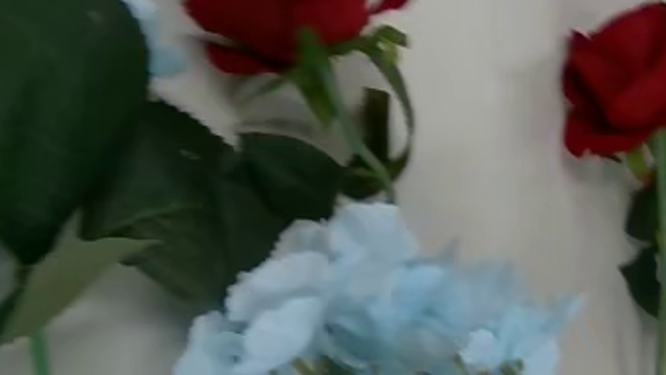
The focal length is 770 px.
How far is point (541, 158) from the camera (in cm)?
42.7
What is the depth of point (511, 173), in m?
0.414
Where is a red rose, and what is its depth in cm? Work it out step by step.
Location: (619, 85)
Endpoints: (616, 18), (662, 127)
Apparent size = sqrt((662 - 616)**2 + (127 - 18)**2) = 118 px
Real size ~ 6.1 cm
Depth = focal length * real size / apparent size = 770 * 6.1 / 118 = 39.8 cm
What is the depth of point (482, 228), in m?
0.401
